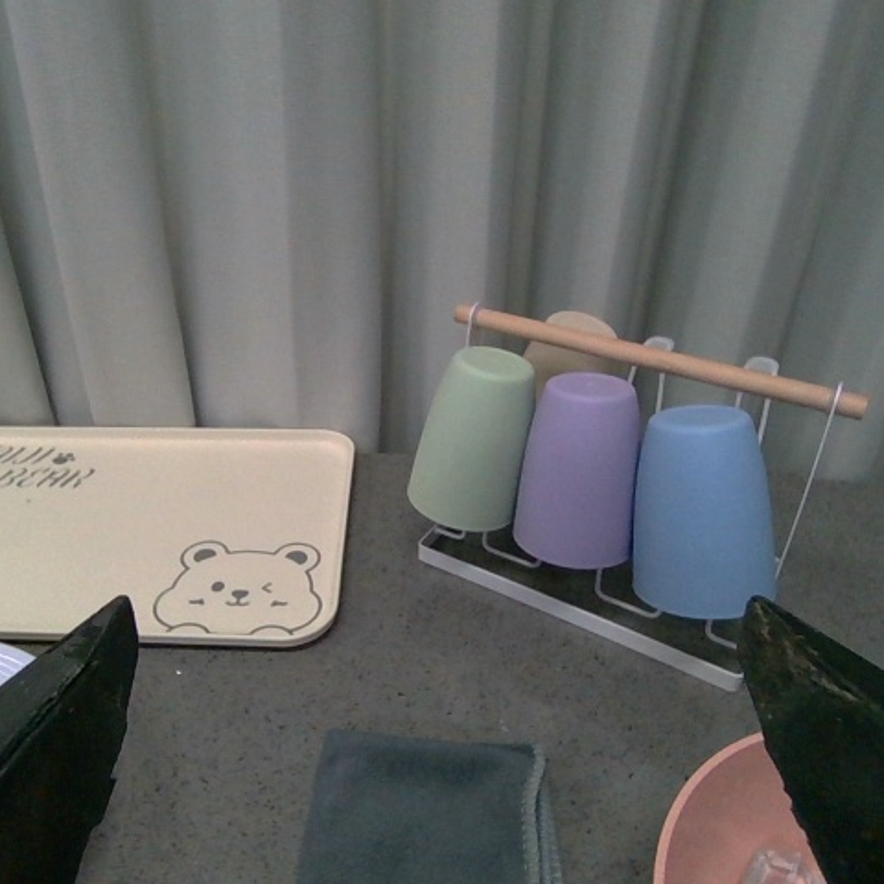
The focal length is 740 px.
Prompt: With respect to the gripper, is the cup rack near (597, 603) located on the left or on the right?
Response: right

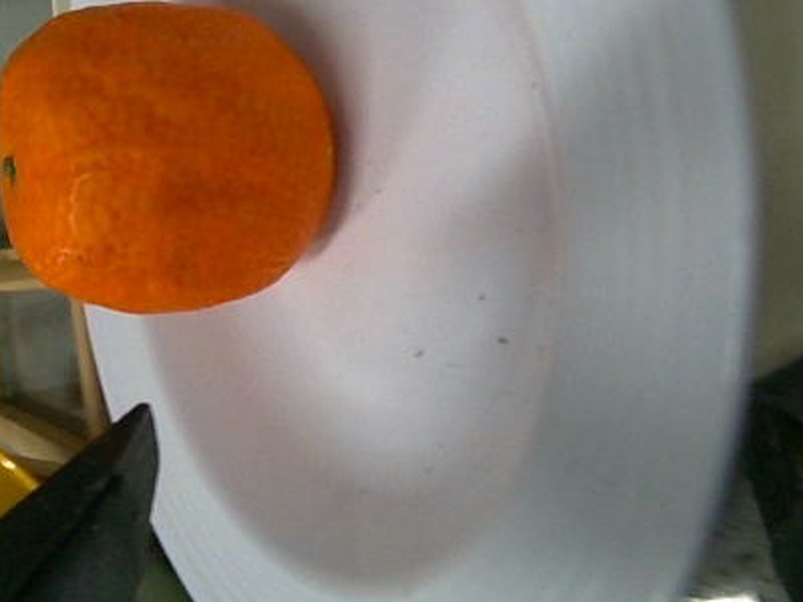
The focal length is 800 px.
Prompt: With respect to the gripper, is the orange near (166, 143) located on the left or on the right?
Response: left

